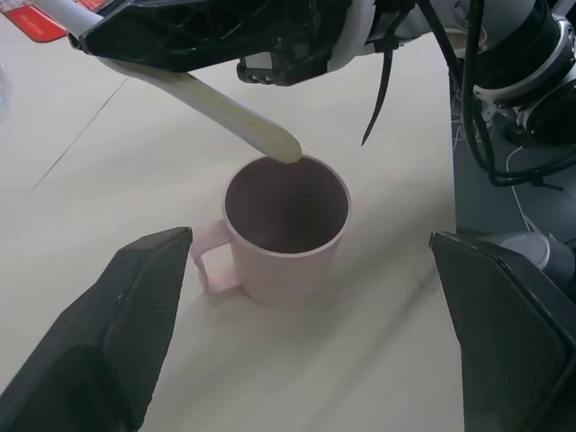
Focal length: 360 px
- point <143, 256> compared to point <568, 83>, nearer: point <143, 256>
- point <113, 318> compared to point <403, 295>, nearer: point <113, 318>
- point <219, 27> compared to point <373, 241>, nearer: point <219, 27>
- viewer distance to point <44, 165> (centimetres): 34.7
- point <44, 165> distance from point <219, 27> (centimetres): 31.7
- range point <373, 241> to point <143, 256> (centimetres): 25.7
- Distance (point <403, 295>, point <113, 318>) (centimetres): 25.8
